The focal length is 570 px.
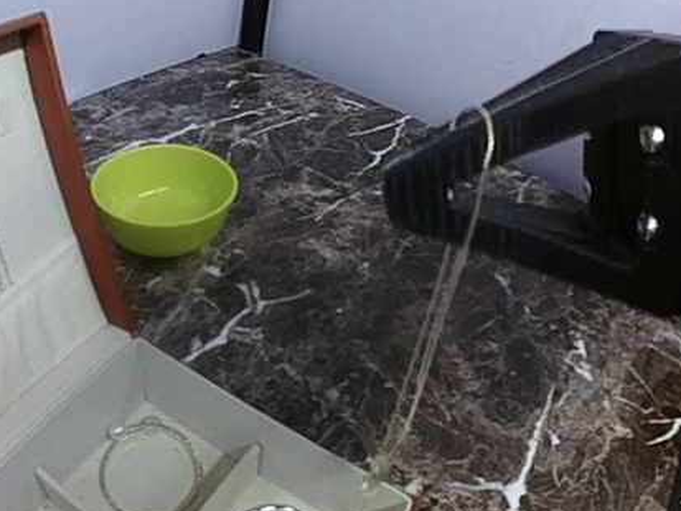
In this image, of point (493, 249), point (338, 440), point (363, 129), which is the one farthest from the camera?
point (363, 129)

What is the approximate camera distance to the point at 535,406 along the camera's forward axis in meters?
0.376

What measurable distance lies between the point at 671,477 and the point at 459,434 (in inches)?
6.78

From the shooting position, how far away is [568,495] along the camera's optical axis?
323mm

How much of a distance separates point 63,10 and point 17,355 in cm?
49.1

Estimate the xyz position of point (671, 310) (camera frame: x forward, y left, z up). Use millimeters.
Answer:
(123, -82, -13)

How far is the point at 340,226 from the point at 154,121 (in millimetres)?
256

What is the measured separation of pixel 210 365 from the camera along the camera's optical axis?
1.167ft

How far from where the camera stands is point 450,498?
310 millimetres

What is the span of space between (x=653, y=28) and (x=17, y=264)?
66.6cm

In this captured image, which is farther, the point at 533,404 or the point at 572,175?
the point at 572,175

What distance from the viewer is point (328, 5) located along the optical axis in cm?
78.9

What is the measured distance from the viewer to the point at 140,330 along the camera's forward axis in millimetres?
367

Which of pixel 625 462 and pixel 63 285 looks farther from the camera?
pixel 625 462

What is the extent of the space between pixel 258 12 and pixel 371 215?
1.624 feet

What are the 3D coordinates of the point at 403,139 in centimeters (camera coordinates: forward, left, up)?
(65.3, -7.4, 13.6)

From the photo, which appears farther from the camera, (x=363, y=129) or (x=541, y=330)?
(x=363, y=129)

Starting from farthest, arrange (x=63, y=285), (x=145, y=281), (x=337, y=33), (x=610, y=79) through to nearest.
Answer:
(x=337, y=33) > (x=145, y=281) > (x=63, y=285) > (x=610, y=79)

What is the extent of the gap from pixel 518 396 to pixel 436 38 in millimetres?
521

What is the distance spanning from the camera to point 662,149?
4.31 inches

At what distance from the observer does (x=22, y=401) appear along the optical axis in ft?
0.784

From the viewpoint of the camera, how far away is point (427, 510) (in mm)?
302

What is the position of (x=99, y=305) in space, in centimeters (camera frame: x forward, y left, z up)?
(28.4, 12.9, -2.6)
